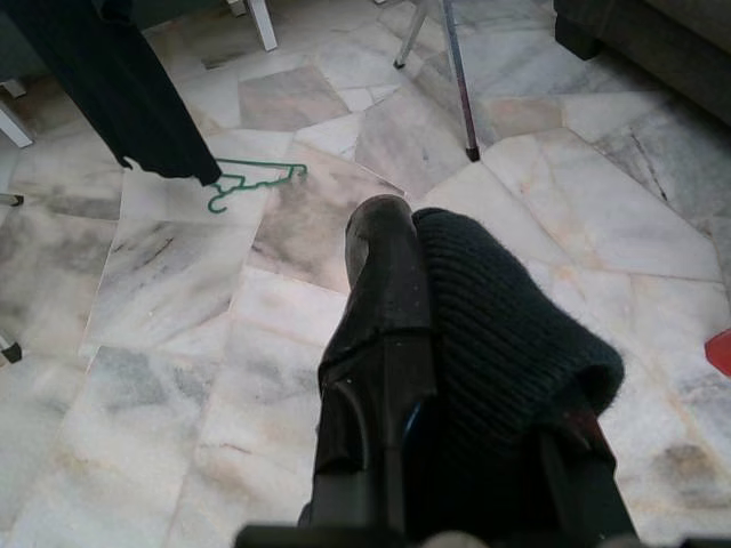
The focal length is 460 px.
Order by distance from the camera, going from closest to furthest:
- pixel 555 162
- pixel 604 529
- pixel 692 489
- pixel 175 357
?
pixel 604 529
pixel 692 489
pixel 175 357
pixel 555 162

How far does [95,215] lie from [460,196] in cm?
86.3

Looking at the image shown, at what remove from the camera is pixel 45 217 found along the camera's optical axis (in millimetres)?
1116

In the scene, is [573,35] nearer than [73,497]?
No

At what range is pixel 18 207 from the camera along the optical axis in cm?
114.2

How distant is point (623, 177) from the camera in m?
1.031

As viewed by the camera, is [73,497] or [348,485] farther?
[73,497]

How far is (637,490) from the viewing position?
0.734m

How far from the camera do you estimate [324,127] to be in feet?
3.933

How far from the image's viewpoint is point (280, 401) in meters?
0.839

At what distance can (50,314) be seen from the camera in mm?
974

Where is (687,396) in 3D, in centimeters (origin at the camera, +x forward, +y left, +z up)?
(79.4, -54.6, -21.8)

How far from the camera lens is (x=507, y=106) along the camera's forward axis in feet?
3.866

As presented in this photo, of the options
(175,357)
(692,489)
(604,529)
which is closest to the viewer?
(604,529)

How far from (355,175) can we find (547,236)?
452 mm

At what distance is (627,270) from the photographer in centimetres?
91.5

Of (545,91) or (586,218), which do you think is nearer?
(586,218)

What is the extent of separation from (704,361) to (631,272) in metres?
0.197

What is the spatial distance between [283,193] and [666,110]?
945mm

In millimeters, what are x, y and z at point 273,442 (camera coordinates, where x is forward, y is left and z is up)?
(804, 163, -300)

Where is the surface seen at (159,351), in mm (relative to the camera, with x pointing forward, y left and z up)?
(909, 409, -160)

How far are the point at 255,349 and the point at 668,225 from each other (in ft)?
2.871

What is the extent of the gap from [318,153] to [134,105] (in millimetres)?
458
